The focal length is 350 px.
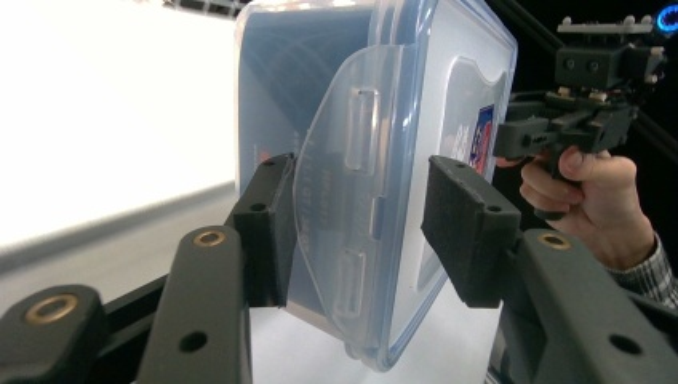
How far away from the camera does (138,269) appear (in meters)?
0.306

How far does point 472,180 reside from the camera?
0.315 feet

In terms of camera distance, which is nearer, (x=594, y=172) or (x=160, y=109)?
(x=594, y=172)

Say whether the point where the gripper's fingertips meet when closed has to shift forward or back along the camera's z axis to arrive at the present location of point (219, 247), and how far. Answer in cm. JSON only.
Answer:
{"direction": "back", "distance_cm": 3.8}

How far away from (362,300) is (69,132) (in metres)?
0.402

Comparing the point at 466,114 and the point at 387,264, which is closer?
the point at 387,264

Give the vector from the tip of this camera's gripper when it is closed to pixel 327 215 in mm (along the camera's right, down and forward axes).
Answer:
(-14, 7, 18)

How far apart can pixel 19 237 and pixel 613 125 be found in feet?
1.490

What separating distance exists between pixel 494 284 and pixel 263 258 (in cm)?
5.7

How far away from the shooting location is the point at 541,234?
3.00 inches

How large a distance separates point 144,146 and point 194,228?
0.435ft

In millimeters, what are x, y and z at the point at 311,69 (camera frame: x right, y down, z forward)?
(-10, -44, 124)

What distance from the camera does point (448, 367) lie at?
45.8 centimetres

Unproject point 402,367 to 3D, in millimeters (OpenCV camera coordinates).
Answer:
(75, 209, 414)

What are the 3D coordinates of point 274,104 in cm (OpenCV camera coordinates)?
(-2.6, -3.5, 13.9)

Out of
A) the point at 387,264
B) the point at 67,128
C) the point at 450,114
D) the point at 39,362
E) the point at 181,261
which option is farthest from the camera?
the point at 67,128

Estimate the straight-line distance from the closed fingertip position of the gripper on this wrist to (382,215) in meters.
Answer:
0.008

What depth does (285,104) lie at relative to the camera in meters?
0.135

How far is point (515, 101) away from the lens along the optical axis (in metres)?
0.298

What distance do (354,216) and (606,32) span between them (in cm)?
27.9

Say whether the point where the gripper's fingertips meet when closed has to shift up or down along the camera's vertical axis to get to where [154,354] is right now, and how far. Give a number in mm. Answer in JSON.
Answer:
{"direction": "down", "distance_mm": 21}

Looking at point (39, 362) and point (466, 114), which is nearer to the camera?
point (39, 362)

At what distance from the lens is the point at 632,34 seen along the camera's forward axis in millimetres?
258

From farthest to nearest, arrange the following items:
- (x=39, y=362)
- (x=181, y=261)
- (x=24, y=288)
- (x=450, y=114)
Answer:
(x=24, y=288), (x=450, y=114), (x=181, y=261), (x=39, y=362)

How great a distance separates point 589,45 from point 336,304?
11.20 inches

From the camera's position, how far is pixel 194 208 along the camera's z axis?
379 mm

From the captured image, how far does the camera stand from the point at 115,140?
399 mm
